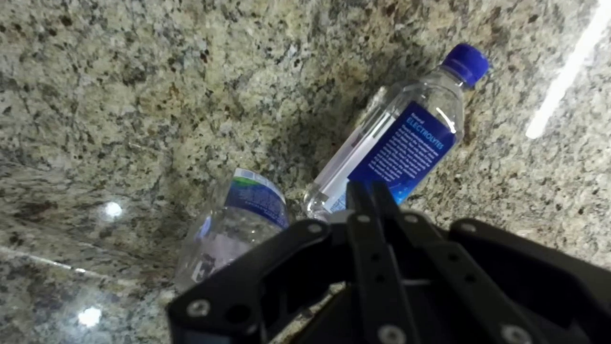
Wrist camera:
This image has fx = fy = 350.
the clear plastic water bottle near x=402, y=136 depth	25.2 cm
